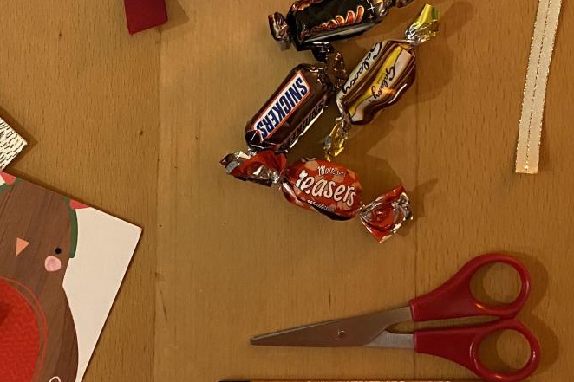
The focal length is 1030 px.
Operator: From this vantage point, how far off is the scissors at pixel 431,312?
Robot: Estimated at 45.6 centimetres.
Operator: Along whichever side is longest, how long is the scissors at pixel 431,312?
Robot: It's 12.0 centimetres long.
